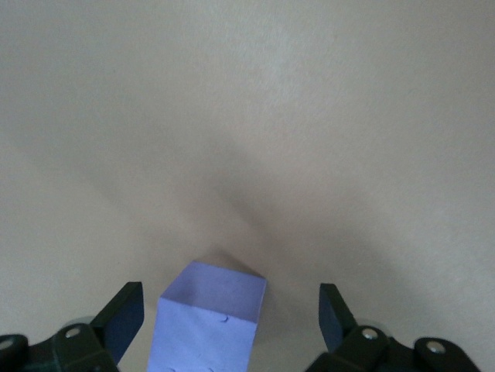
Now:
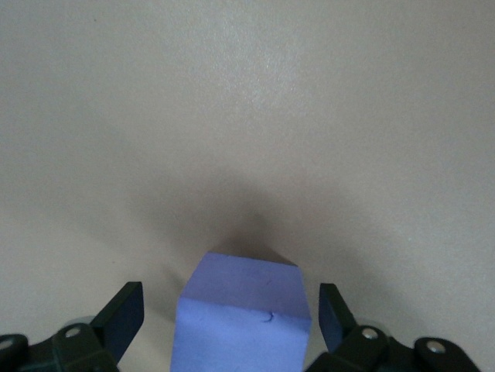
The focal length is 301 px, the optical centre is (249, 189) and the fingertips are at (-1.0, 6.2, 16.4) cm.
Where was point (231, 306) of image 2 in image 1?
[197, 307]
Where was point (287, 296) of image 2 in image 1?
[244, 302]
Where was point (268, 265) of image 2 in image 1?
[239, 276]
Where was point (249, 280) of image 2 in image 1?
[219, 287]
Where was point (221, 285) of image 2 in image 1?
[194, 290]
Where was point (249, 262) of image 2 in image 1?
[225, 272]
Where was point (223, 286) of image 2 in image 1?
[196, 290]
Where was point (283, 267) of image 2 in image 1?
[251, 279]
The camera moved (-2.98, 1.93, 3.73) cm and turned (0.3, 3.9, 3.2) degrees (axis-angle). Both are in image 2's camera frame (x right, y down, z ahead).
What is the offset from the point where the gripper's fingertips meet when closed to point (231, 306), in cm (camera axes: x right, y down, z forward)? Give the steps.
Match in image 1: (197, 307)
Lens distortion: small
Corrected for the turn = (197, 307) rotated by (-0.3, -3.9, -3.2) degrees = (182, 314)
Parallax in x = 182 - 231 = -49 px
Pixels from centre = 182 - 249 = -67 px
Depth = (focal length × move right - pixels from centre × move ahead) / parallax = (301 × (-2.98) - (-67) × 3.73) / (-49) = (-896.98 - (-249.91)) / (-49) = -647.07 / (-49) = 13.2 cm
Right of the camera = (x - centre x) × depth / focal length = (231 - 249) × 13.2 / 301 = -0.8 cm
Down from the camera = (y - centre y) × depth / focal length = (306 - 189) × 13.2 / 301 = 5.1 cm
From the fingertips = (right, down, depth) - fingertips = (-0.8, 5.1, 13.2) - (-1.0, 6.2, 16.4) = (0.2, -1.1, -3.2) cm
Between the fingers? maybe
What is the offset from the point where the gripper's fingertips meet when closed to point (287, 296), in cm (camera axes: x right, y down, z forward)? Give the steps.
Match in image 1: (244, 302)
Lens distortion: small
Corrected for the turn = (244, 302) rotated by (-0.3, -3.9, -3.2) degrees = (230, 305)
Parallax in x = 230 - 287 = -57 px
Pixels from centre = 230 - 249 = -19 px
Depth = (focal length × move right - pixels from centre × move ahead) / parallax = (301 × (-2.98) - (-19) × 3.73) / (-57) = (-896.98 - (-70.87)) / (-57) = -826.11 / (-57) = 14.5 cm
Right of the camera = (x - centre x) × depth / focal length = (287 - 249) × 14.5 / 301 = 1.8 cm
Down from the camera = (y - centre y) × depth / focal length = (296 - 189) × 14.5 / 301 = 5.2 cm
From the fingertips = (right, down, depth) - fingertips = (1.8, 5.2, 14.5) - (-1.0, 6.2, 16.4) = (2.8, -1.0, -1.9) cm
Between the fingers? maybe
